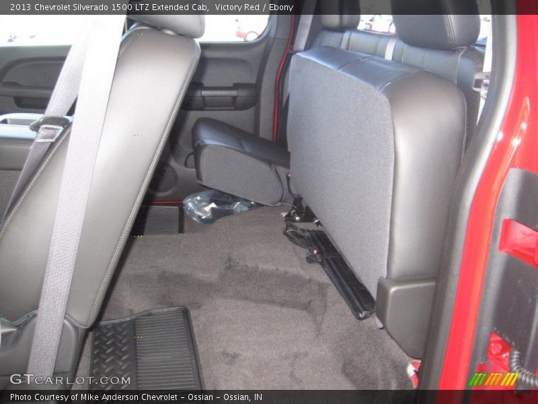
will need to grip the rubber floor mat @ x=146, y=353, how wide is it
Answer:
37 cm
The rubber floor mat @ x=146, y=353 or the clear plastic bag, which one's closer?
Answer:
the rubber floor mat
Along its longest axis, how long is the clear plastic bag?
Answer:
39 cm
